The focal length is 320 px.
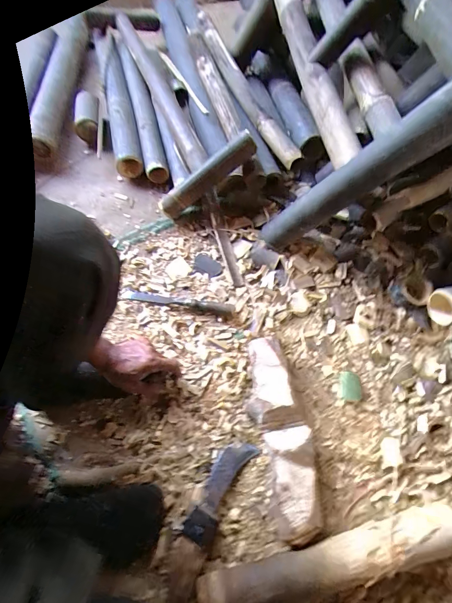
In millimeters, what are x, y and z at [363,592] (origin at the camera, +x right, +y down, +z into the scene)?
(210, 445, 494)

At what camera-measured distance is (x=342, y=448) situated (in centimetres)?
59.5

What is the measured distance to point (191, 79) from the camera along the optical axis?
924 mm

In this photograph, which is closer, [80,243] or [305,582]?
[80,243]

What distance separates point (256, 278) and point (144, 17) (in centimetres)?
92.6

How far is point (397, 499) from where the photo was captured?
1.830 feet

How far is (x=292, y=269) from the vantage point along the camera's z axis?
74.0 centimetres

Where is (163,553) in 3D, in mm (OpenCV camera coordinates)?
(-99, 395, 507)

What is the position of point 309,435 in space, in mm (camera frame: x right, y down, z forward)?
(146, 235, 565)

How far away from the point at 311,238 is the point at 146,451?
57.0 cm

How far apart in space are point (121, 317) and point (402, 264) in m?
0.65

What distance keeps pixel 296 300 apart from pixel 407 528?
431 millimetres

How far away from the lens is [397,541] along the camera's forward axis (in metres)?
0.48

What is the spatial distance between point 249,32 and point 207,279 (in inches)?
38.16

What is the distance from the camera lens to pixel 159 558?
19.97 inches

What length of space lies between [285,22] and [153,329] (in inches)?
31.11

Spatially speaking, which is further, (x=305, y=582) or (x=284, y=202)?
(x=284, y=202)

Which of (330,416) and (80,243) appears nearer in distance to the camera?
(80,243)

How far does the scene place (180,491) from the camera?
55.2cm

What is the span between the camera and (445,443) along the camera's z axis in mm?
590

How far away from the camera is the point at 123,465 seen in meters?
0.57

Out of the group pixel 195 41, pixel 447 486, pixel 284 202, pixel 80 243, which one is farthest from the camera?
pixel 195 41

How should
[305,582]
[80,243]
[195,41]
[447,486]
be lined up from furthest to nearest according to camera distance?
[195,41]
[447,486]
[305,582]
[80,243]
